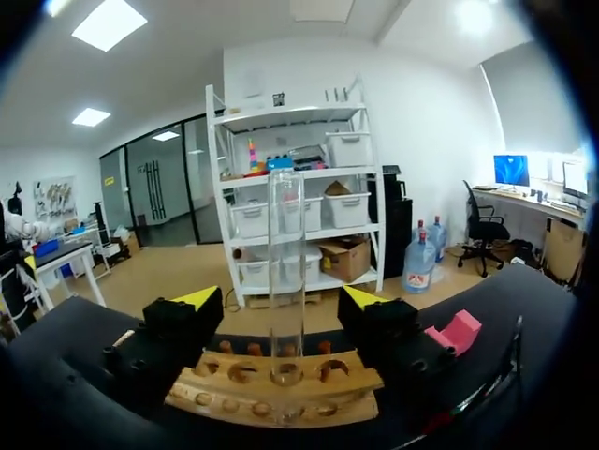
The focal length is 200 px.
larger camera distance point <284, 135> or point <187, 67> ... Point <187, 67>
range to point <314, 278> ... 1.43 meters
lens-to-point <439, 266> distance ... 1.51 meters
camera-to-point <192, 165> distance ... 3.03 meters
